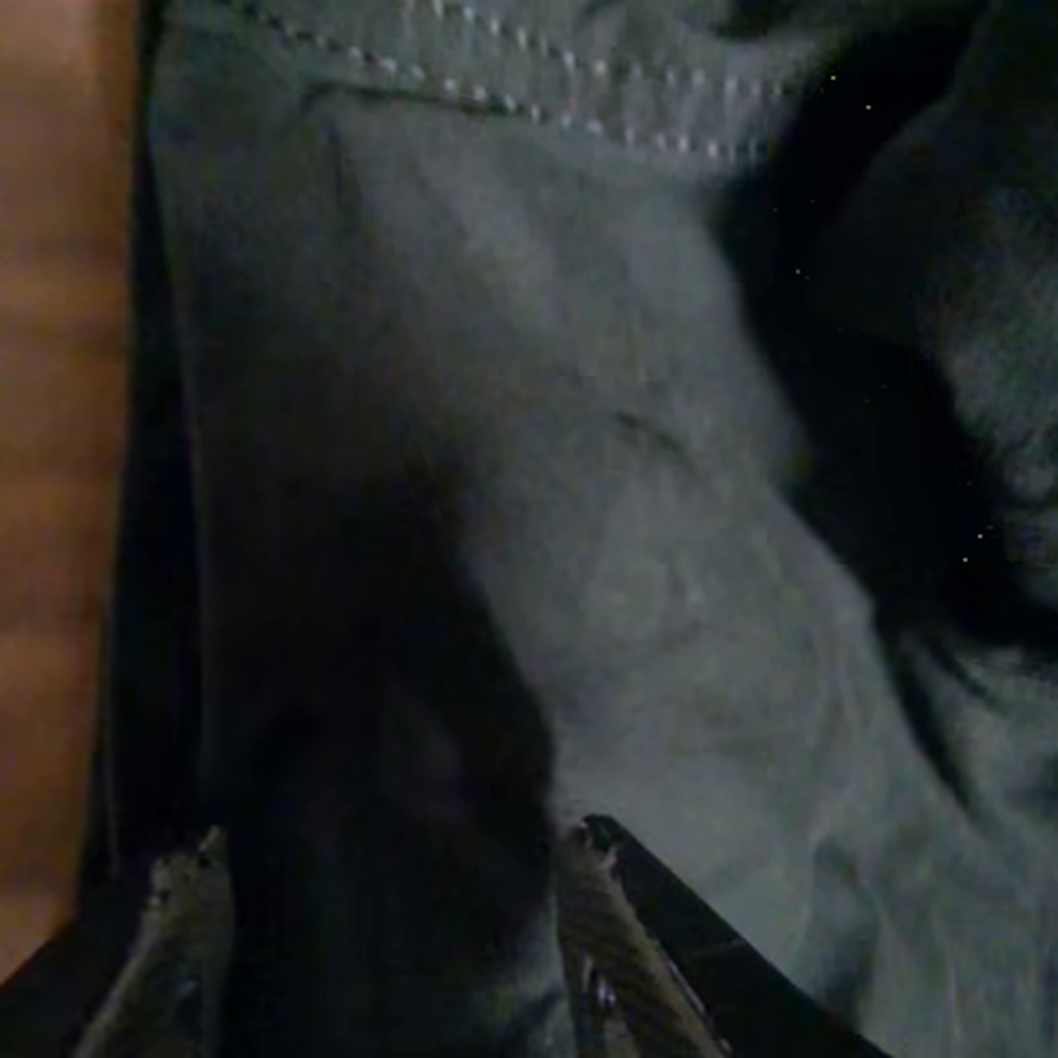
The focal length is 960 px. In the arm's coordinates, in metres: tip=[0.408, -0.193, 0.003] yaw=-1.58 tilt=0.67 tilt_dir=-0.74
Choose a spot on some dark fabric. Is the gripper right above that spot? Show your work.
Dark fabric: at (739, 339)
Spot straight below the gripper: (380, 862)
Gap right in the picture ~ 0.047 m
Gap up in the picture ~ 0.058 m
Picture right, in the arm's axes = (cos(yaw), sin(yaw)) = (cos(-1.58), sin(-1.58)) = (-0.009, -1.000)
Picture up, in the arm's axes = (-sin(yaw), cos(yaw)) = (1.000, -0.009)
Move = gap right * picture right + gap up * picture up = 0.047 * (-0.009, -1.000) + 0.058 * (1.000, -0.009) = (0.058, -0.048) m
New position = tip + move = (0.408, -0.193) + (0.058, -0.048) = (0.466, -0.241) m
Distance to move = sqrt(0.058**2 + (-0.048)**2) = 0.075 m
Lined up (within 0.02 m)? 0.075 >= 0.02, so no
